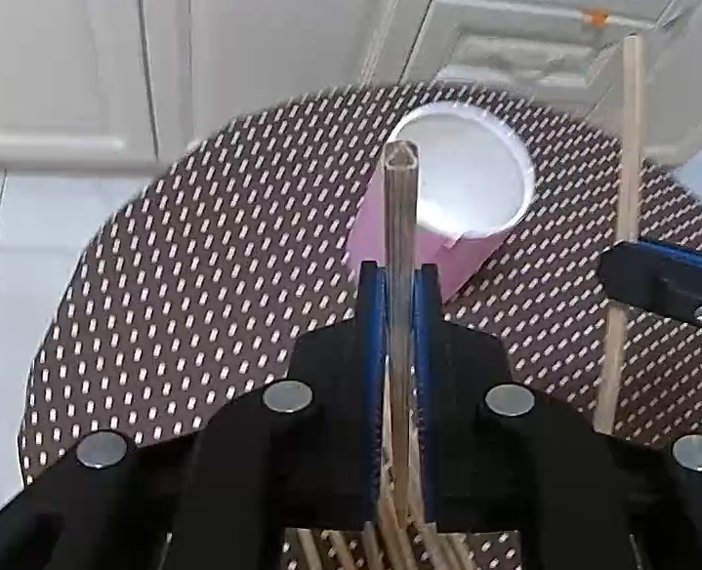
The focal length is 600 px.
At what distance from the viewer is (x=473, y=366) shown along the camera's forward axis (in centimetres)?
8.7

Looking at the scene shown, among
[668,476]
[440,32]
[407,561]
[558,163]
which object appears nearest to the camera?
[668,476]

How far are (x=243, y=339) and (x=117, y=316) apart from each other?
77 mm

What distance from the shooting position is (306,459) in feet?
0.257

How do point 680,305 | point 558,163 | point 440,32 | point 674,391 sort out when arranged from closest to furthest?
point 680,305
point 674,391
point 558,163
point 440,32

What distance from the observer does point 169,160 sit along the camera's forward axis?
42.09 inches

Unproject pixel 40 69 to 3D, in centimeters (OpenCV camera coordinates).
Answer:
(-48.5, -29.9, 79.5)

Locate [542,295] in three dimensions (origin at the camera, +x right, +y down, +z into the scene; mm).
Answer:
(130, 10, 401)

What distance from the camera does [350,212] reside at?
15.72 inches

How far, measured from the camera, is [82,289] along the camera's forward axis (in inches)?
13.54

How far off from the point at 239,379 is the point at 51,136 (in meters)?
0.829

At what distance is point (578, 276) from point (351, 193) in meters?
0.172

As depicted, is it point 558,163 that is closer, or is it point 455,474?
point 455,474

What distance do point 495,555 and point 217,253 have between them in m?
0.249

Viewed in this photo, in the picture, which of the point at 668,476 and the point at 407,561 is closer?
the point at 668,476

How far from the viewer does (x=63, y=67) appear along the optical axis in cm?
80.0

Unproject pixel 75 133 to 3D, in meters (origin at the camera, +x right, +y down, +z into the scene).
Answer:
(-0.489, -0.241, 0.959)

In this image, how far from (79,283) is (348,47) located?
0.619m

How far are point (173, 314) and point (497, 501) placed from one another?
0.306 meters

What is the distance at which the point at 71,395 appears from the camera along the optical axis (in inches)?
12.59

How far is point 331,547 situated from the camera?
0.315 m

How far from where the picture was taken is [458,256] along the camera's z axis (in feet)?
0.987

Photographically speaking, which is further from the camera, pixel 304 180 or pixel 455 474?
pixel 304 180
